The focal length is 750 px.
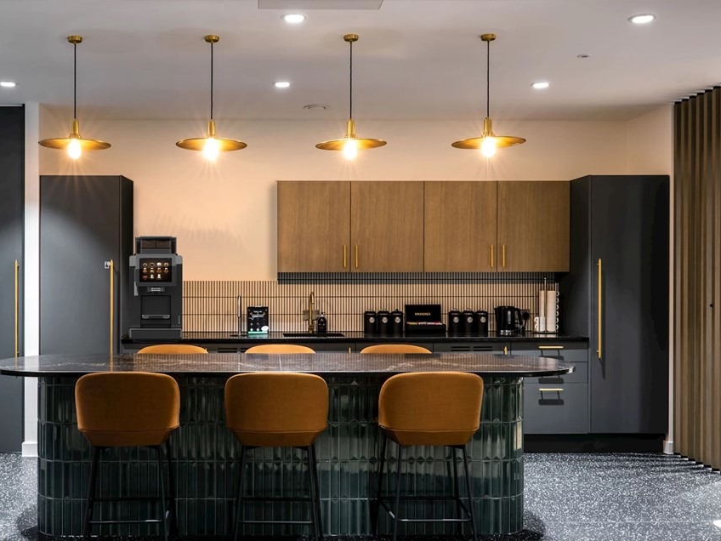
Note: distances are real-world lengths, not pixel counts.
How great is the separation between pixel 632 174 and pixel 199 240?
381 cm

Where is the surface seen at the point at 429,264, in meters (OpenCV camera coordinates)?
(0.58, -0.05, 6.36)

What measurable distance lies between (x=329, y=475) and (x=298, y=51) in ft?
8.40

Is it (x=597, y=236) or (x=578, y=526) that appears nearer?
(x=578, y=526)

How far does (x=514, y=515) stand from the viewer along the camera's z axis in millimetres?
4020

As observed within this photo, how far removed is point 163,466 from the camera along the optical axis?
3854mm

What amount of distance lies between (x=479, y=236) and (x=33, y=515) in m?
4.02

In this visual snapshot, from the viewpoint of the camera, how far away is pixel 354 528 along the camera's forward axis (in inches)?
154

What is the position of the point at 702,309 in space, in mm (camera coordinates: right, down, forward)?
(2508, 284, 5624)

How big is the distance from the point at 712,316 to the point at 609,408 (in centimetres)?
108

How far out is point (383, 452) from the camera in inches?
149

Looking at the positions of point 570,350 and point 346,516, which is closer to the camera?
point 346,516

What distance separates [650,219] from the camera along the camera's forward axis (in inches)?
239

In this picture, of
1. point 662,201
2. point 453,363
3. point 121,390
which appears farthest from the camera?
point 662,201

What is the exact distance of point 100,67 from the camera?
16.0ft

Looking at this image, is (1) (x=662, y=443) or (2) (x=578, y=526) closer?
(2) (x=578, y=526)

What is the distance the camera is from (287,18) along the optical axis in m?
4.05

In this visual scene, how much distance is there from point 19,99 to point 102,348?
6.69 feet

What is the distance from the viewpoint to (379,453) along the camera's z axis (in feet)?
12.8

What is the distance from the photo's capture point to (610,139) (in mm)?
6837

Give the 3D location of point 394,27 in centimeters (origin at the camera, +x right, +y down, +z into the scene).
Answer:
(19, -137, 422)

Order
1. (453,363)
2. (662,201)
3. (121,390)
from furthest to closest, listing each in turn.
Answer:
(662,201) → (453,363) → (121,390)

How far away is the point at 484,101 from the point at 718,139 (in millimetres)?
1707
